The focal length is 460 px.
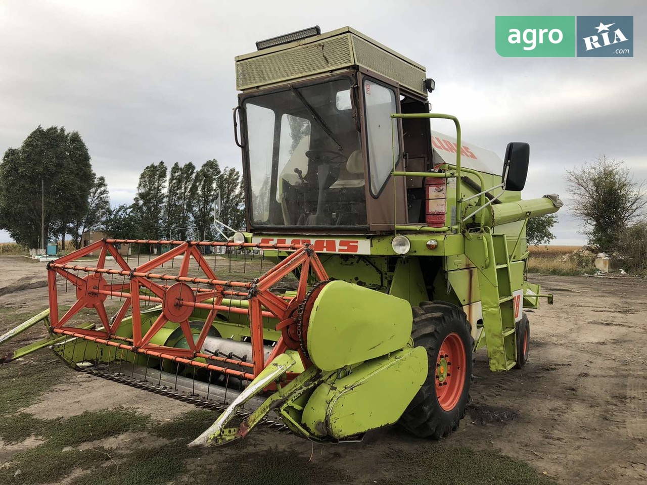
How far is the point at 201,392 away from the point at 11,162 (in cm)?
3307

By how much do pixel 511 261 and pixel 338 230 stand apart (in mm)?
2549

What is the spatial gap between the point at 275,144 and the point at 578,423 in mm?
3577

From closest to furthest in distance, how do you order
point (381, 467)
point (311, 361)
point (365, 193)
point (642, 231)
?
1. point (311, 361)
2. point (381, 467)
3. point (365, 193)
4. point (642, 231)

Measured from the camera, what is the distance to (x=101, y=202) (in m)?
37.0

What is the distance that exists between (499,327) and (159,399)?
10.2 ft

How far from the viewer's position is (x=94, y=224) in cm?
3612

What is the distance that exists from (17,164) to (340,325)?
111 feet

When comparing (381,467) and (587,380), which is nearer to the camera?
(381,467)

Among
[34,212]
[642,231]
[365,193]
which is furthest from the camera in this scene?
[34,212]

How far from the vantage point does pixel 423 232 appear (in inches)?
150

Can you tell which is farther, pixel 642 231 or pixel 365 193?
pixel 642 231

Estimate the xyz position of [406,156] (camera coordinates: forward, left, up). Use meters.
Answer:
(4.04, -0.72, 0.75)

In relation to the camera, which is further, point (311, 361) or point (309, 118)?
point (309, 118)

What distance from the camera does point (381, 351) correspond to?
2801 millimetres

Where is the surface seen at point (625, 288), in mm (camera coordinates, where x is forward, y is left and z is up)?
(15070, -9815, -1503)

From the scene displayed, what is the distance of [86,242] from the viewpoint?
112ft

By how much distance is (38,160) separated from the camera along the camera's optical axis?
97.9ft

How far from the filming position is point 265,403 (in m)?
2.35

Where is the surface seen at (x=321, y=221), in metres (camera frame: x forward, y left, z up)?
(3.99, 0.02, 0.19)

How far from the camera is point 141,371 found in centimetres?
345

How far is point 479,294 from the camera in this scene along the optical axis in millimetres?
4398

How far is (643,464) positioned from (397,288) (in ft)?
6.84
